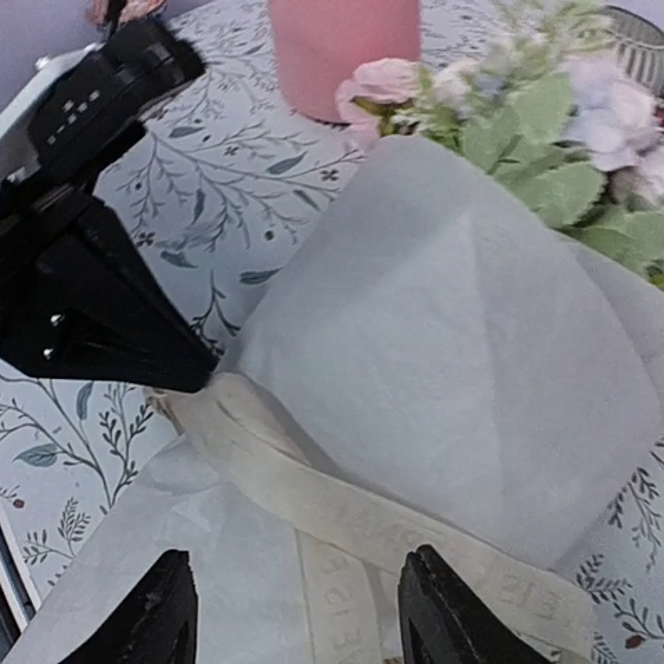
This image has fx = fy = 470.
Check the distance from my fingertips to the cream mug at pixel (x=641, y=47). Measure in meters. 0.438 meters
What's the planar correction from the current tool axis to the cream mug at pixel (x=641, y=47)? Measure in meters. right 0.288 meters, up 0.184 meters
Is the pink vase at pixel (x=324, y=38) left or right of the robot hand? right
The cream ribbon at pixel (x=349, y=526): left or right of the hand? right
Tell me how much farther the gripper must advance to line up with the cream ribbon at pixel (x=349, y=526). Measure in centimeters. 5.3 centimeters
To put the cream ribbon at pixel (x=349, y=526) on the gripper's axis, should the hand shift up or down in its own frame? down
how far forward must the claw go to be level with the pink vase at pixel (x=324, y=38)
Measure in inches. 11.1 inches
